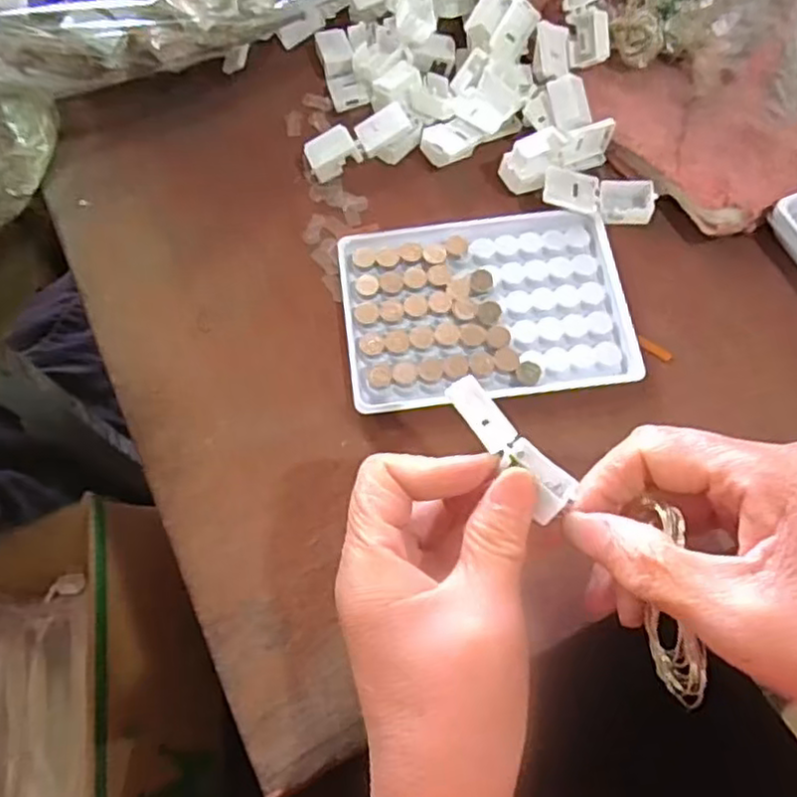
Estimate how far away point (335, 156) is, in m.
0.353
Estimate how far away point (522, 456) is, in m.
0.230
